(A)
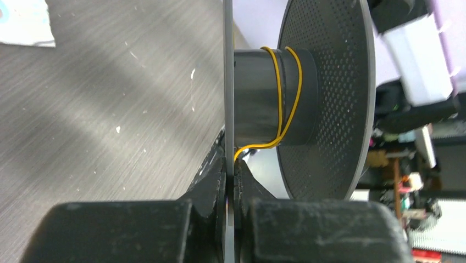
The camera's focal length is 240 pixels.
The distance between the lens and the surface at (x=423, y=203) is 2635 millimetres.
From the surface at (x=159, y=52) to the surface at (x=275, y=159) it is 496 millimetres.
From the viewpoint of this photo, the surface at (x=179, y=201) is 35 millimetres away.
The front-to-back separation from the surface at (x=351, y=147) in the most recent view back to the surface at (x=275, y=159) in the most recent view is 681 millimetres.
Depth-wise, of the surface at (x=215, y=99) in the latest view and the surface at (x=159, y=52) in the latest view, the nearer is the surface at (x=159, y=52) in the latest view.
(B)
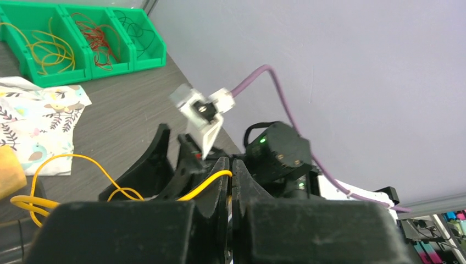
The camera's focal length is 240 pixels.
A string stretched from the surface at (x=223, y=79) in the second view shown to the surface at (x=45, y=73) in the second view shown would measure 494 millimetres.
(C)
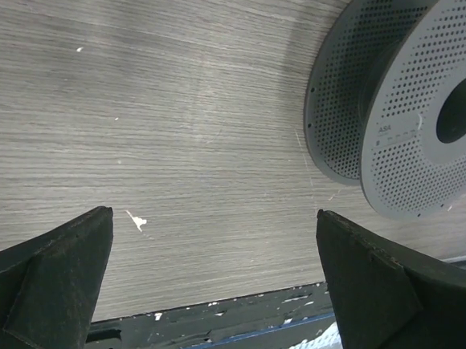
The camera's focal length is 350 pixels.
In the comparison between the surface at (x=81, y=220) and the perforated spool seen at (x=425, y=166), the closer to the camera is the surface at (x=81, y=220).
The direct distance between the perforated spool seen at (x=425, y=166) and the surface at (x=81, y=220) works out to 259 millimetres.
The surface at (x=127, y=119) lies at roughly 219 millimetres from the camera.
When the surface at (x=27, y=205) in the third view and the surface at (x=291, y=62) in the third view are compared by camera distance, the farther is the surface at (x=291, y=62) in the third view.
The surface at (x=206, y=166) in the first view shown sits 568 millimetres from the camera.
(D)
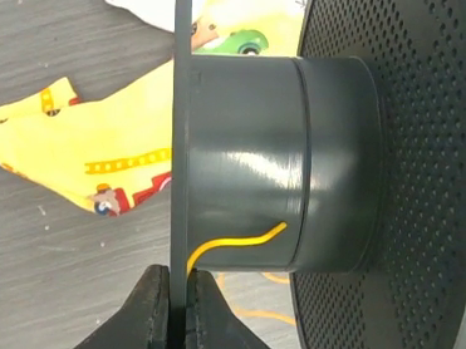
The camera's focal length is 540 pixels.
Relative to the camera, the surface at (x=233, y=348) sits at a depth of 85 millimetres.
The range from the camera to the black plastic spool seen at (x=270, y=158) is 168 millimetres.
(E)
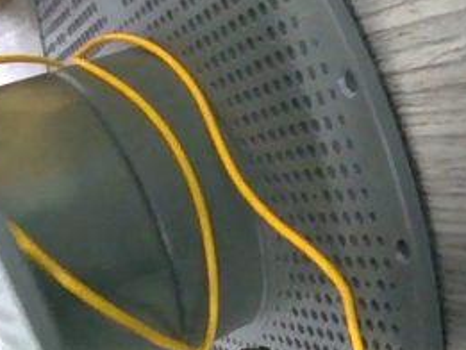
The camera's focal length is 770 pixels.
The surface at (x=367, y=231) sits 142 millimetres from the camera.
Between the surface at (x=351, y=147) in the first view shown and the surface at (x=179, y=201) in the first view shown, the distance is 113 millimetres.
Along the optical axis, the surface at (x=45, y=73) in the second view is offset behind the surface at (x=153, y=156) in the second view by 251 millimetres.
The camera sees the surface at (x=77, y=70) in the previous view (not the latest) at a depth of 537 millimetres.
